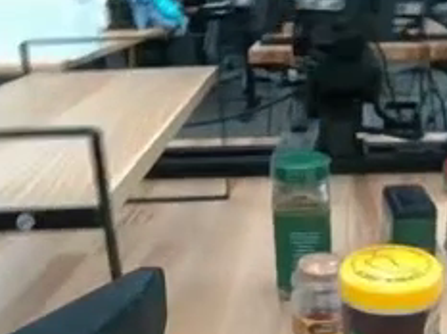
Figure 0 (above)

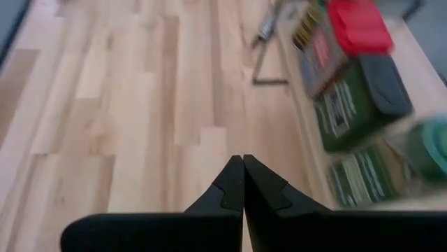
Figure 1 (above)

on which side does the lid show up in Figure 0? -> right
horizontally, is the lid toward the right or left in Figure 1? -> right
